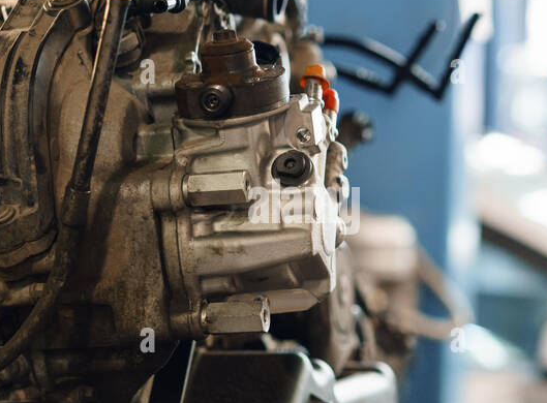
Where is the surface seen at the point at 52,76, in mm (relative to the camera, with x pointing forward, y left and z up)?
(1403, 280, 157)

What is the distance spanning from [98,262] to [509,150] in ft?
10.3

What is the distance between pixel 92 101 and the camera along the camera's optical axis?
134 cm

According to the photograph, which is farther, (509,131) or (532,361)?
(509,131)

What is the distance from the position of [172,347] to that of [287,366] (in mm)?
180

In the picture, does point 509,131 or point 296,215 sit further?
point 509,131

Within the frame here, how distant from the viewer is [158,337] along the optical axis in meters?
1.44

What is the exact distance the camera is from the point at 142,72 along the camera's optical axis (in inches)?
59.6

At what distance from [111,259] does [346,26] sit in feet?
7.48

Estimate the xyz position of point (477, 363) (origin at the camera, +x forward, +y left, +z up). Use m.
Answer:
(3.96, -0.75, -0.59)

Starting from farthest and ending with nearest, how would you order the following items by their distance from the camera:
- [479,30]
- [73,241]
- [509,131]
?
[509,131] → [479,30] → [73,241]

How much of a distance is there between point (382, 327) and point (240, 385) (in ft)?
3.38

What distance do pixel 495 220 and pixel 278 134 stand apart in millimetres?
2313

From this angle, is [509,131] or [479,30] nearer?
[479,30]

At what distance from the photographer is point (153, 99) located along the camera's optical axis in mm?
1499

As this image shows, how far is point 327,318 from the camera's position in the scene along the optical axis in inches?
76.0

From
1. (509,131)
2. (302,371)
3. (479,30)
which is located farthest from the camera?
(509,131)

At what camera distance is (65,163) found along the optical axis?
1.39 metres

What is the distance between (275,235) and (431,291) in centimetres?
238

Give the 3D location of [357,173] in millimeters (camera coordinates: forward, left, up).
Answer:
(3620, -278, 93)

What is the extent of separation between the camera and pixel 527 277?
13.7 feet

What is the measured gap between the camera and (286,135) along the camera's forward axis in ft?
4.65

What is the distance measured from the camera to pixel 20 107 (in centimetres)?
134
